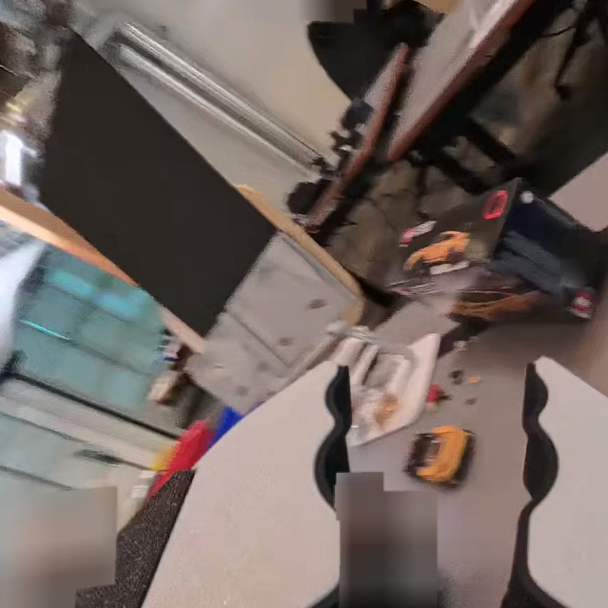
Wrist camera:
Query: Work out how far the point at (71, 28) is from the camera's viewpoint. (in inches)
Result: 230.7 inches.
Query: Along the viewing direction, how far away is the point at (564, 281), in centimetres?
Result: 52.2 centimetres.
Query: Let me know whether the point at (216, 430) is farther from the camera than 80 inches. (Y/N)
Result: N.
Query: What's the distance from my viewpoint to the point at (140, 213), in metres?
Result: 0.864 metres.
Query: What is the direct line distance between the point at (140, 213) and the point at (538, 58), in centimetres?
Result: 290.7 centimetres.
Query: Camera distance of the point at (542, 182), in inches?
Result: 90.4 inches.
